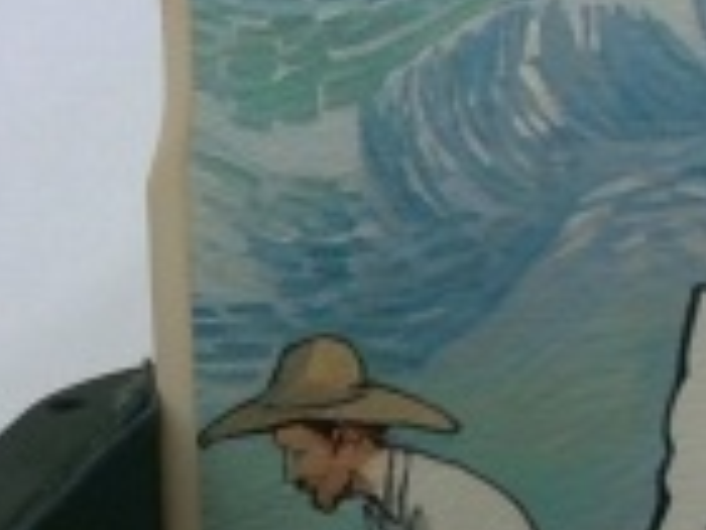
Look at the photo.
(1) Estimate the camera's range to point (486, 345). Use a full sentence.
Solution: Point (486, 345) appears at a camera distance of 8 centimetres.
(2) What's the distance from my viewpoint to point (678, 42)? Use a full sentence.
Solution: In camera coordinates, point (678, 42) has a depth of 7 centimetres.
(3) Which would the camera see as farther away: point (57, 174) or point (284, 330)? Use a full sentence.
Solution: Between point (57, 174) and point (284, 330), the greater distance from the camera belongs to point (57, 174).
(4) Is it the case that point (73, 148) is closer to the camera than point (98, 477)?
Solution: no
(5) Compute the depth of point (390, 371) in camera coordinates. Use a full sentence.
Solution: The range from the camera to point (390, 371) is 8 centimetres.
(6) how far point (73, 148) from point (390, 371)
Use a full sentence.
Solution: A straight line from point (73, 148) to point (390, 371) would be 25 centimetres long.
(7) How far is point (284, 330) away from point (57, 174)? Use a full sentence.
Solution: The 3D distance between point (284, 330) and point (57, 174) comes to 23 centimetres.
